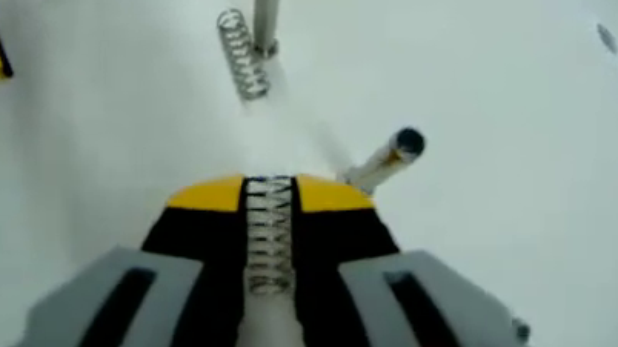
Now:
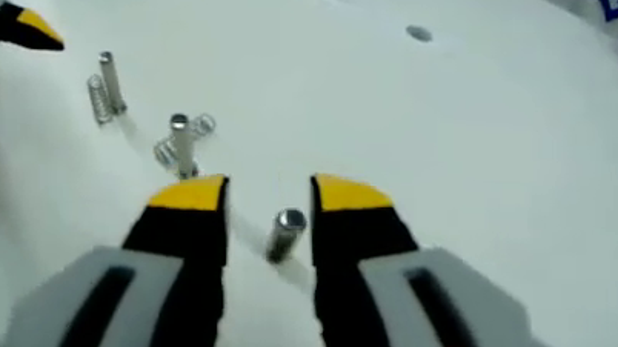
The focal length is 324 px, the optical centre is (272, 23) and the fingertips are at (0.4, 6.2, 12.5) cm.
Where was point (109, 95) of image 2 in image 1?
[256, 33]
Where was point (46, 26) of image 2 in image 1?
out of view
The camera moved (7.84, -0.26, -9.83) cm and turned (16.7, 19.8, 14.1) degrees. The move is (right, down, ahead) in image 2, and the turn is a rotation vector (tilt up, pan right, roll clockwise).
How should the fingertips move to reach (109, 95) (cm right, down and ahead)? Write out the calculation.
Match in image 1: (256, 33)
Lens distortion: too large to triangulate
Depth ≈ 24.0 cm
Right of the camera ≈ -13.5 cm
Down from the camera ≈ 6.0 cm
Offset = (right, down, depth) - fingertips = (-13.5, 6.0, 24.0) - (0.4, 6.2, 12.5) = (-13.9, -0.2, 11.5) cm
Between the fingers? no
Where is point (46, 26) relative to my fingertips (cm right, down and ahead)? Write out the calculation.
Match in image 1: out of view, so can't triangulate
Depth ≈ 21.3 cm
Right of the camera ≈ -18.0 cm
Down from the camera ≈ 0.3 cm
Offset = (right, down, depth) - fingertips = (-18.0, 0.3, 21.3) - (0.4, 6.2, 12.5) = (-18.4, -5.9, 8.8) cm
Between the fingers? no
